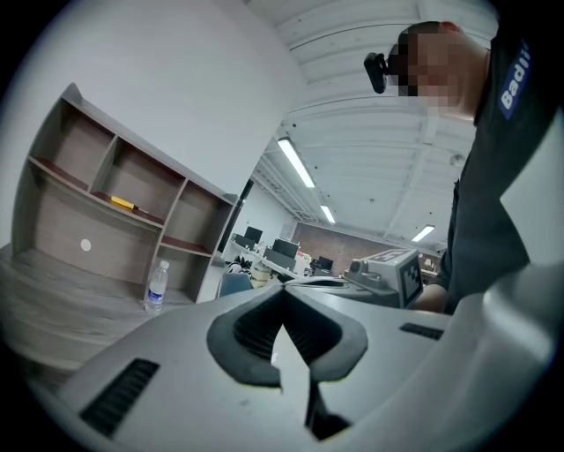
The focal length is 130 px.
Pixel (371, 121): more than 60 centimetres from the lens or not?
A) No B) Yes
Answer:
B)
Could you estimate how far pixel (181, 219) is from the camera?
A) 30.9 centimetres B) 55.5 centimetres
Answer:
B)
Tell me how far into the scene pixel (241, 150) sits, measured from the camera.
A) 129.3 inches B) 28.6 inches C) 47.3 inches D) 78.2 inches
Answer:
B)
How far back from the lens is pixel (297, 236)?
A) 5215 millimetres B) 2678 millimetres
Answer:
A)
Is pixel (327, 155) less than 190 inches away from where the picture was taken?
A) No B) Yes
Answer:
B)
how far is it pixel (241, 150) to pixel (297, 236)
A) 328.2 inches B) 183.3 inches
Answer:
B)
